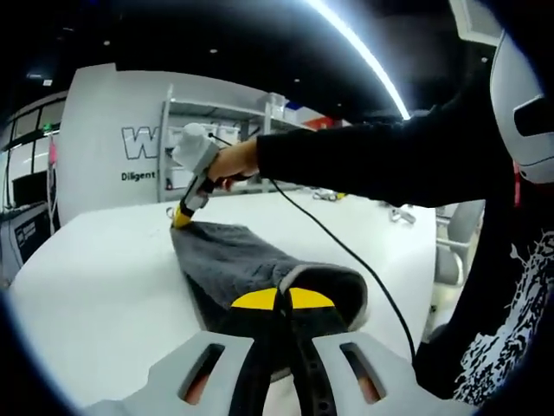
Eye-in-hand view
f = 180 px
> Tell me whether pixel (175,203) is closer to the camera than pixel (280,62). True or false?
true
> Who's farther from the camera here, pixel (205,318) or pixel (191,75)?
pixel (191,75)
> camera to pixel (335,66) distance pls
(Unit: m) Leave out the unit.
2.34
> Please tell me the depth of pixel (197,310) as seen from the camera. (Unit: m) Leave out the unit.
0.19
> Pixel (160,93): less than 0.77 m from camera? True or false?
false
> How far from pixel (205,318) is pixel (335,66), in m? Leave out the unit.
3.49
